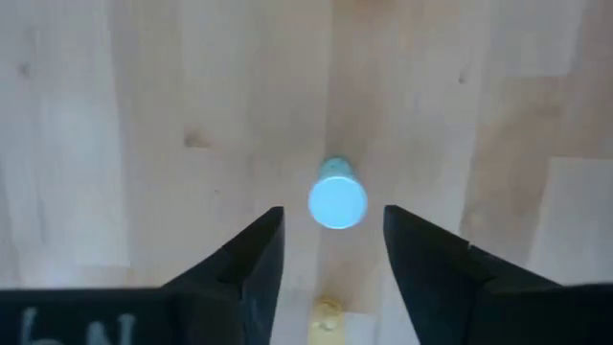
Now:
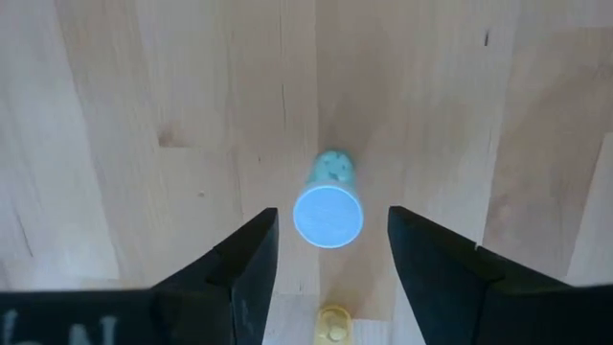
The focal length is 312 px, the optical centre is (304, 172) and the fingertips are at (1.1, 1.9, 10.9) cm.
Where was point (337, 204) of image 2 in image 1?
[345, 193]
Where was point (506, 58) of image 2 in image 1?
[475, 96]
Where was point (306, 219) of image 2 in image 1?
[320, 203]
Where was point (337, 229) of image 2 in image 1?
[344, 213]
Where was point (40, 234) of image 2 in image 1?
[59, 222]
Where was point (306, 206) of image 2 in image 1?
[321, 192]
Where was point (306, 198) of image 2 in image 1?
[321, 186]
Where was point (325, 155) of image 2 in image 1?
[330, 161]
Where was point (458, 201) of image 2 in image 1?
[438, 207]
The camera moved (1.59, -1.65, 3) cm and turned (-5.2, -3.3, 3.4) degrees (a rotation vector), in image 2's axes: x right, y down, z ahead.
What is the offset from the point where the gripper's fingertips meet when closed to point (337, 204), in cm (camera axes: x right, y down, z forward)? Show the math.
In image 1: (345, 193)
Lens distortion: small
Without the rotation = (345, 193) rotated by (5.2, 3.3, -3.4) degrees = (364, 162)
Disparity in y = 162 − 204 = -42 px
Pixels from centre = 162 − 172 = -10 px
Depth = (focal length × move down − pixels from centre × move ahead) ÷ disparity = (312 × (-1.65) − (-10) × 3) ÷ (-42) = (-514.8 − (-30)) ÷ (-42) = -484.8 ÷ (-42) = 11.5 cm
Right of the camera = (x − centre x) × depth ÷ focal length = (337 − 304) × 11.5 ÷ 312 = 1.2 cm
Down from the camera = (y − centre y) × depth ÷ focal length = (204 − 172) × 11.5 ÷ 312 = 1.2 cm
From the fingertips = (right, down, depth) − fingertips = (1.2, 1.2, 11.5) − (1.1, 1.9, 10.9) = (0.1, -0.7, 0.6) cm
If I closed now, would that point be between the fingertips? maybe
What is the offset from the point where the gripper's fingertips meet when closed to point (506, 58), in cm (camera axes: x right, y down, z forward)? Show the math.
In image 1: (475, 96)
Lens distortion: small
Without the rotation = (475, 96) rotated by (5.2, 3.3, -3.4) degrees = (499, 51)
Disparity in x = 499 − 506 = -7 px, too small to triangulate
Estimated depth ≈ 14.6 cm
Right of the camera ≈ 9.6 cm
Down from the camera ≈ -5.4 cm
From the fingertips = (right, down, depth) − fingertips = (9.6, -5.4, 14.6) − (1.1, 1.9, 10.9) = (8.5, -7.3, 3.7) cm
If I closed now, would that point be between the fingertips? no
